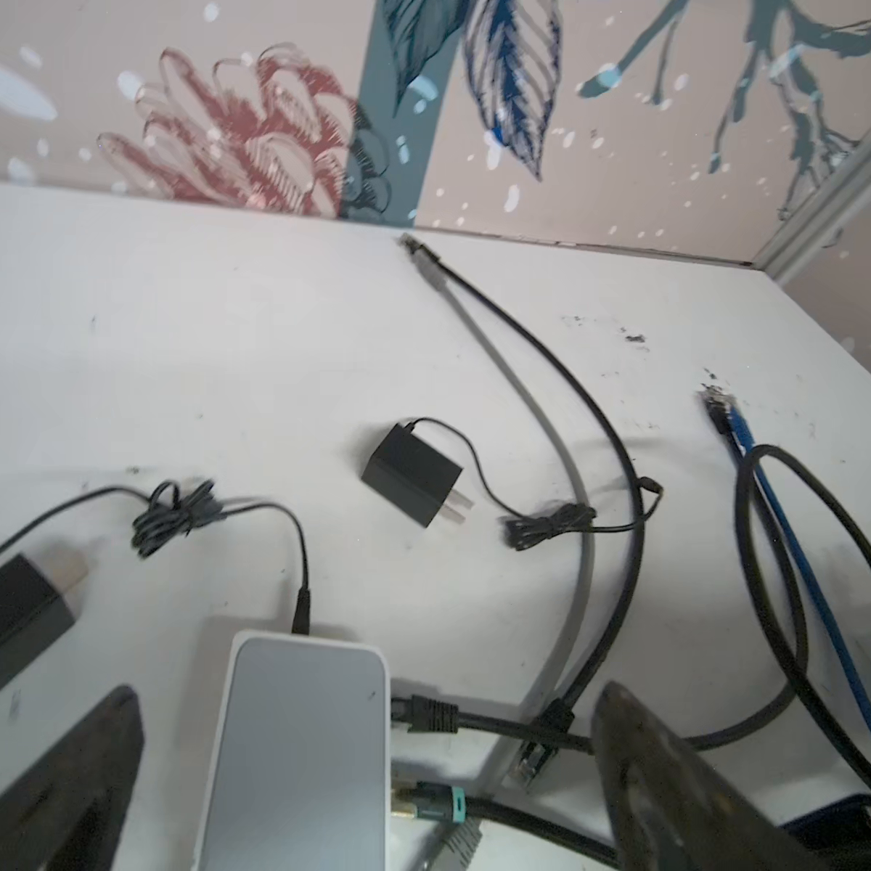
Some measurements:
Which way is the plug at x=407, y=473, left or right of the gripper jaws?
right
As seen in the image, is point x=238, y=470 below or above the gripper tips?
above
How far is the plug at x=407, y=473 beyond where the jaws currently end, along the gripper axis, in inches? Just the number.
7.0
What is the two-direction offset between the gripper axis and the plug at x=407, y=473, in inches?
right by 1.1, then down by 2.4
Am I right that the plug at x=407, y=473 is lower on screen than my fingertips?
no
